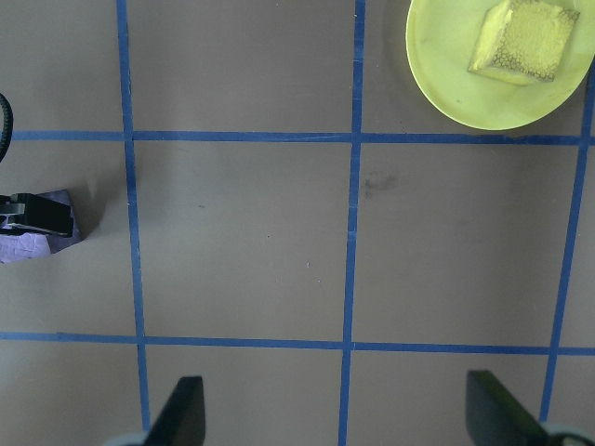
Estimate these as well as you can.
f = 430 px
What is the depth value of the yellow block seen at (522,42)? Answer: 37.2cm
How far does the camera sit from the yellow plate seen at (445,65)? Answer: 43.6cm
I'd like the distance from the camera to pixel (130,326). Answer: 51.2cm
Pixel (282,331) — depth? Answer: 50.6cm
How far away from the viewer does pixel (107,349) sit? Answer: 51.9cm
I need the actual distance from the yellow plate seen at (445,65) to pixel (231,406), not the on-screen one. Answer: 46.1cm
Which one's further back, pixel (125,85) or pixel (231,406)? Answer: pixel (231,406)
